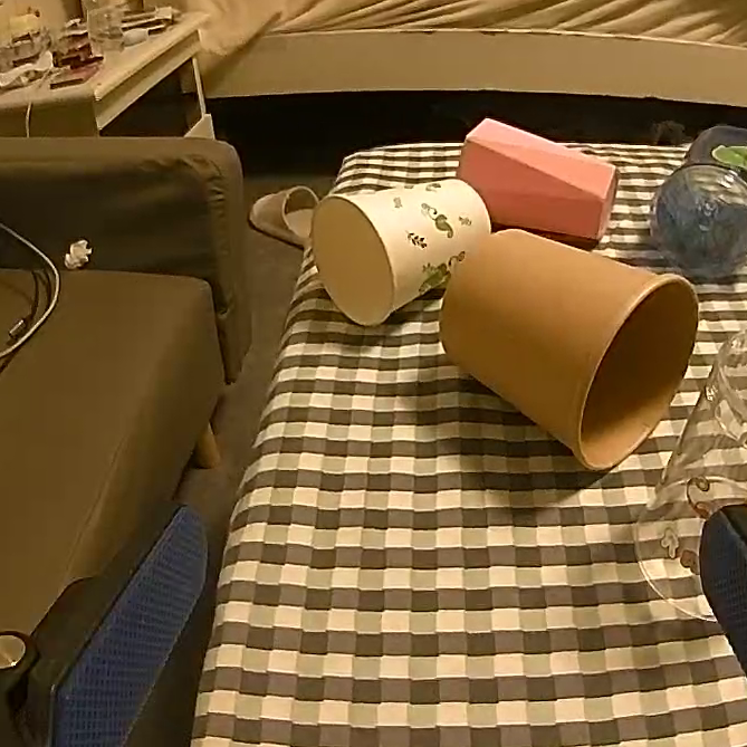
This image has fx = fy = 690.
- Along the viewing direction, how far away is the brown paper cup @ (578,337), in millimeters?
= 256
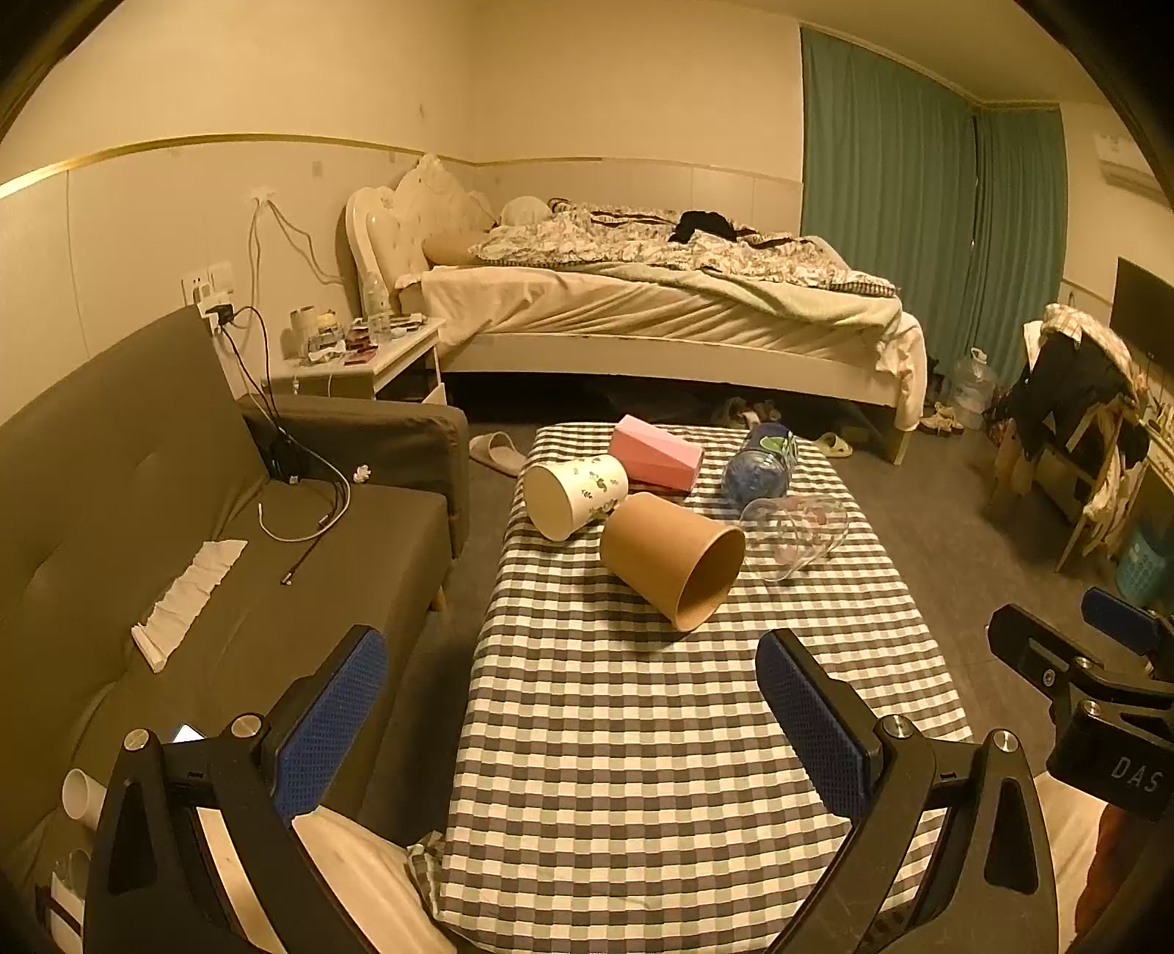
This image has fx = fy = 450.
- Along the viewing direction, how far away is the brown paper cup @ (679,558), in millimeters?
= 303
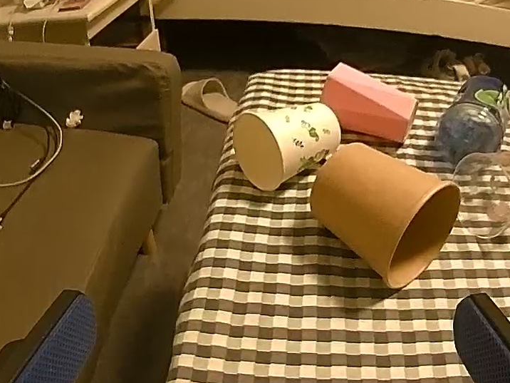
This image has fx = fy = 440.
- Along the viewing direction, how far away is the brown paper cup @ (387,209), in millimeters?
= 285
